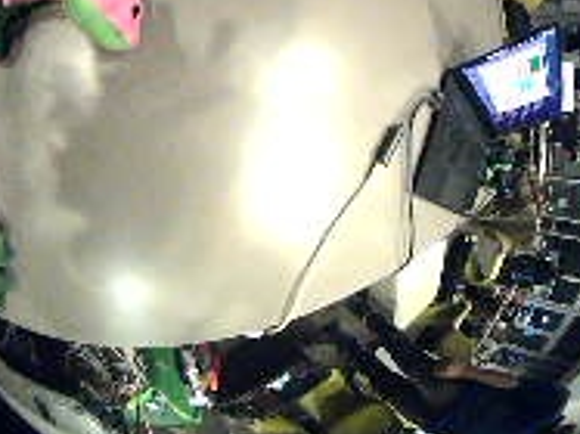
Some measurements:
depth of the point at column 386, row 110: 29.2cm
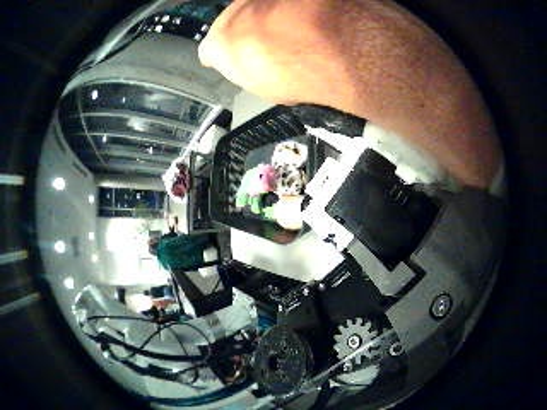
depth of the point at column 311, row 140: 22.0cm
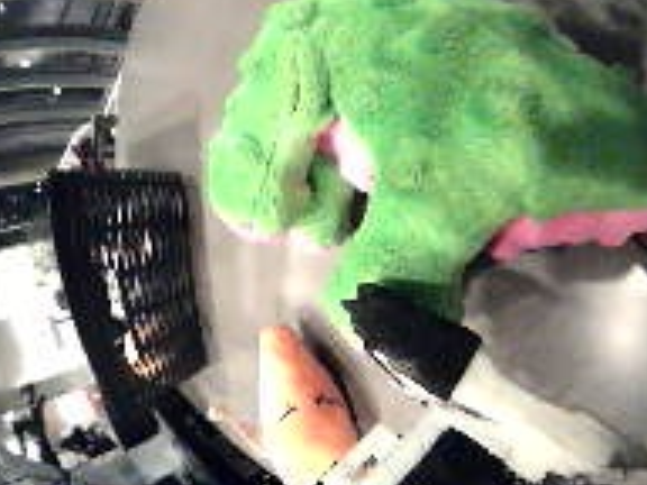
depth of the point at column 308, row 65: 6.2cm
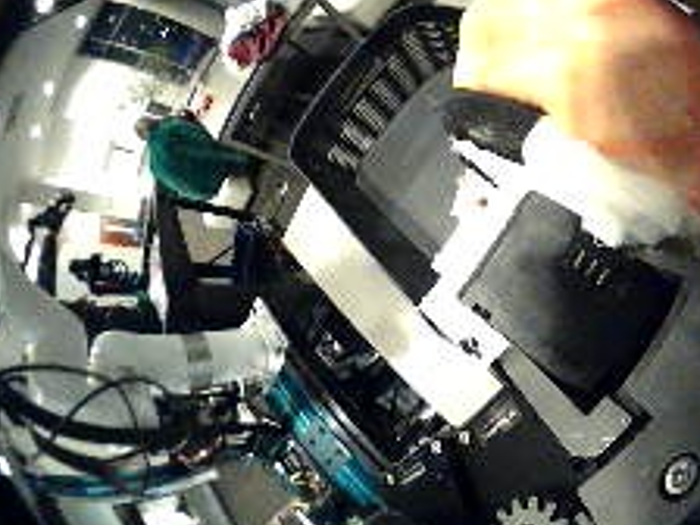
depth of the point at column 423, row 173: 33.4cm
